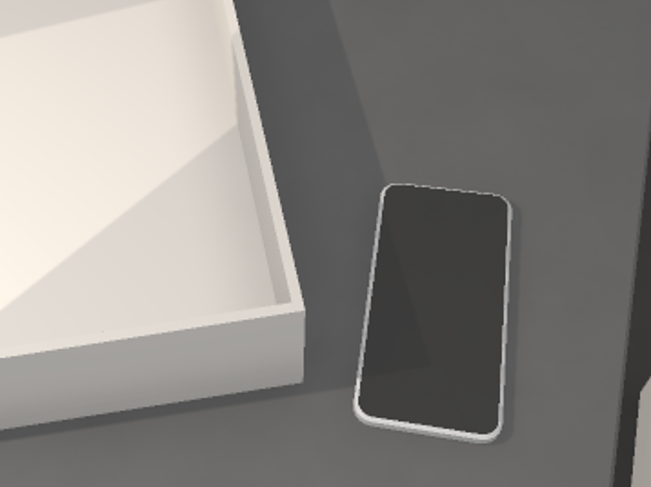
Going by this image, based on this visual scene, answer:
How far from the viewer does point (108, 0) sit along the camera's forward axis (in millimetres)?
683

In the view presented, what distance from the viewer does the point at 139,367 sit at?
0.49 metres

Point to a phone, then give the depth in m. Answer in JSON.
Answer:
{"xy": [437, 315], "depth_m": 0.552}

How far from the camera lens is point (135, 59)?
2.147 feet

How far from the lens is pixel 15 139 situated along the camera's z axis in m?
0.62

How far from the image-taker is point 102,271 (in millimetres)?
565

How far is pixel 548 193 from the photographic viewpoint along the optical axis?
60.8 centimetres

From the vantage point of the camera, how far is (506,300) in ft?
1.84
